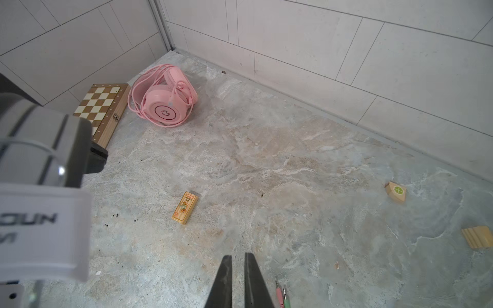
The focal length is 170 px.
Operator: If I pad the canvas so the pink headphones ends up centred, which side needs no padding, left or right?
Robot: right
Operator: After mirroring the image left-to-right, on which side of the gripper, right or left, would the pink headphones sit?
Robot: right
